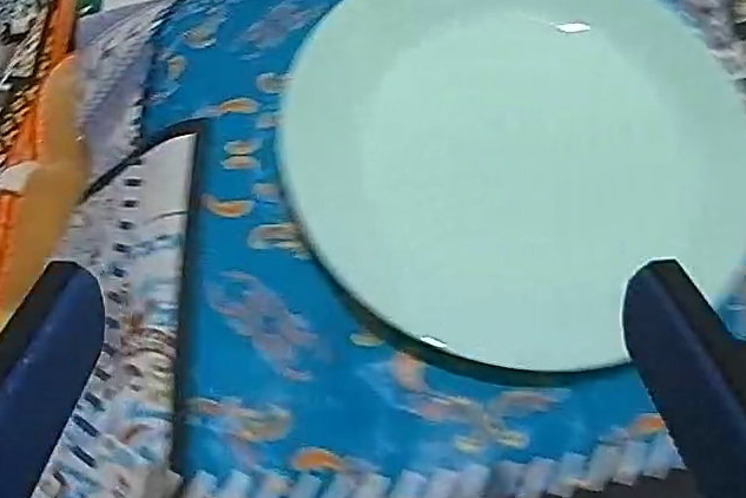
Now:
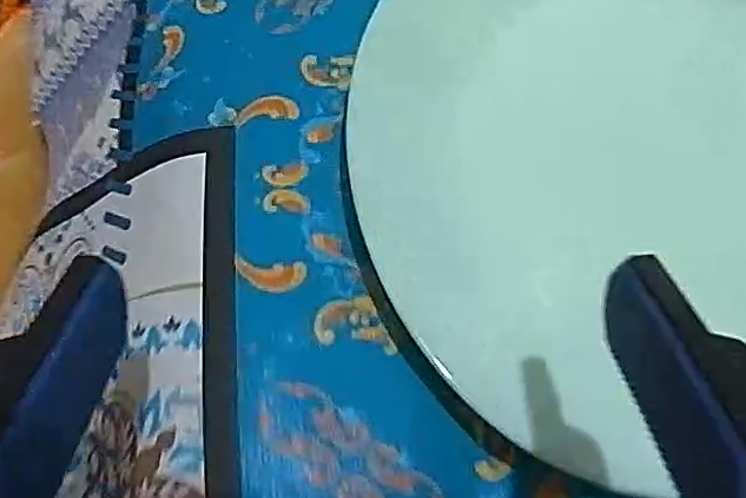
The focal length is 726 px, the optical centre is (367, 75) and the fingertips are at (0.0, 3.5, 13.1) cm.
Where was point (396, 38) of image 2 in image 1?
[323, 60]
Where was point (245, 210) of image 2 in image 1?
[215, 168]
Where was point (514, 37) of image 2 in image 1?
[409, 58]
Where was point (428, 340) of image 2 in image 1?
[332, 252]
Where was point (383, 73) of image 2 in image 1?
[313, 82]
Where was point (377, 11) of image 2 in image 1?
[307, 41]
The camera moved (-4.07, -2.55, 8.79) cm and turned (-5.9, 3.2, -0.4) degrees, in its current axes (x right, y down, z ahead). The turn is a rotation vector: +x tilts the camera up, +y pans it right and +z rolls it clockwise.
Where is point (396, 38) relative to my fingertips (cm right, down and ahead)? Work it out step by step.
Same point in image 1: (323, 60)
Lens distortion: small
Corrected for the turn = (323, 60) rotated by (5.9, -3.2, 0.4) degrees = (282, -16)
Parallax in x = 282 − 396 = -114 px
Pixels from centre = 282 − 367 = -85 px
Depth = (focal length × move right − pixels from centre × move ahead) ÷ parallax = (726 × (-4.07) − (-85) × 8.79) ÷ (-114) = (-2954.82 − (-747.15)) ÷ (-114) = -2207.67 ÷ (-114) = 19.4 cm
Right of the camera = (x − centre x) × depth ÷ focal length = (396 − 367) × 19.4 ÷ 726 = 0.8 cm
Down from the camera = (y − centre y) × depth ÷ focal length = (38 − 75) × 19.4 ÷ 726 = -1.0 cm
Offset = (right, down, depth) − fingertips = (0.8, -1.0, 19.4) − (0.0, 3.5, 13.1) = (0.8, -4.5, 6.3) cm
Between the fingers? no
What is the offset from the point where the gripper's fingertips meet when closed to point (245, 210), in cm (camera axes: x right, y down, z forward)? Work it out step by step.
Same point in image 1: (215, 168)
Lens distortion: small
Corrected for the turn = (215, 168) rotated by (5.9, -3.2, 0.4) degrees = (173, 92)
Parallax in y = 92 − 210 = -118 px
Pixels from centre = 92 − 75 = 17 px
Depth = (focal length × move down − pixels from centre × move ahead) ÷ parallax = (726 × (-2.55) − 17 × 8.79) ÷ (-118) = (-1851.3 − 149.43) ÷ (-118) = -2000.73 ÷ (-118) = 17.0 cm
Right of the camera = (x − centre x) × depth ÷ focal length = (245 − 367) × 17.0 ÷ 726 = -2.9 cm
Down from the camera = (y − centre y) × depth ÷ focal length = (210 − 75) × 17.0 ÷ 726 = 3.2 cm
Offset = (right, down, depth) − fingertips = (-2.9, 3.2, 17.0) − (0.0, 3.5, 13.1) = (-2.9, -0.3, 3.9) cm
Between the fingers? no
